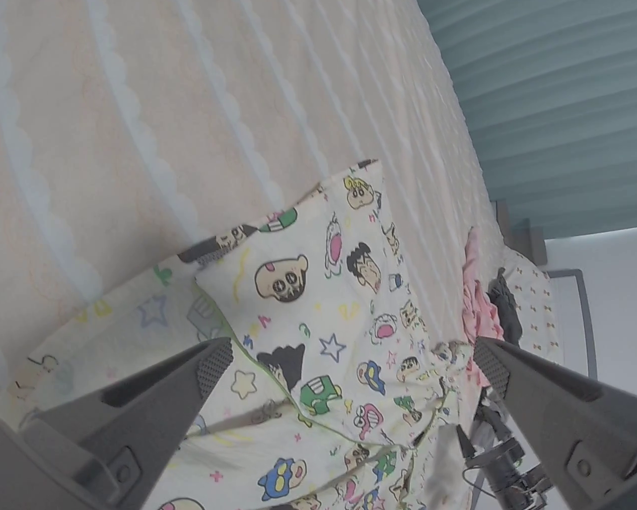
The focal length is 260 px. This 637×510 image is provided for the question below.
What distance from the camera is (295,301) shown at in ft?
0.738

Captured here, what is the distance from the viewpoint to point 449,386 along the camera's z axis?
0.495 metres

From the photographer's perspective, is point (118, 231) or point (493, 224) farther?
point (493, 224)

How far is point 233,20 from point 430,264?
469 mm

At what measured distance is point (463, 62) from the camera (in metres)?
0.916

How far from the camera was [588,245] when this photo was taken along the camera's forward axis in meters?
1.137

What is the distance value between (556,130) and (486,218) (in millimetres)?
699

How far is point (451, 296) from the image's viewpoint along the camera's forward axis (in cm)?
54.1

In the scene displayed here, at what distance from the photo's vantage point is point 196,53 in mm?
165

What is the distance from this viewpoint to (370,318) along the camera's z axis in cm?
30.9

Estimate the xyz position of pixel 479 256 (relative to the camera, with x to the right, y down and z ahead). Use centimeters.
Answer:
(52.6, 2.0, 76.5)

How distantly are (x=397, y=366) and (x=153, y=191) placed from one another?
352 mm

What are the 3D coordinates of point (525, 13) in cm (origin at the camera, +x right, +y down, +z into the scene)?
(87.4, -101.1, 59.6)

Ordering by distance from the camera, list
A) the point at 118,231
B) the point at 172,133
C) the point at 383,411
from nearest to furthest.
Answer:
the point at 118,231 → the point at 172,133 → the point at 383,411

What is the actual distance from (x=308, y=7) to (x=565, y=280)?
1729mm

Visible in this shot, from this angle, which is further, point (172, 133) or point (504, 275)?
point (504, 275)

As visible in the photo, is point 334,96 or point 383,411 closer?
point 334,96

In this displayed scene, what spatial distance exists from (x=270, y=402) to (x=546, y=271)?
1.733 metres

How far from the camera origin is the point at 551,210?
128.4 centimetres

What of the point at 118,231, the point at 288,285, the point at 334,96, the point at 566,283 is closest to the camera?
the point at 118,231

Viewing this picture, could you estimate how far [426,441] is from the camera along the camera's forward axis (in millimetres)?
417

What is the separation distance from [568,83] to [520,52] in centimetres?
28.7

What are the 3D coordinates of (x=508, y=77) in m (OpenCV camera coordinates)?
(0.893, -0.819, 0.852)
